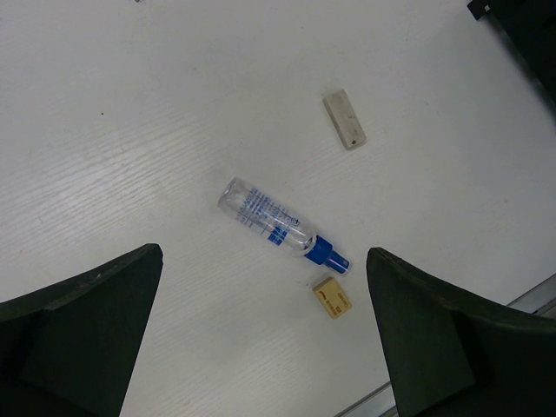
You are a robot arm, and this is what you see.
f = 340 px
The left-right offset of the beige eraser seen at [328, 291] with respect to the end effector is five centimetres to the right.
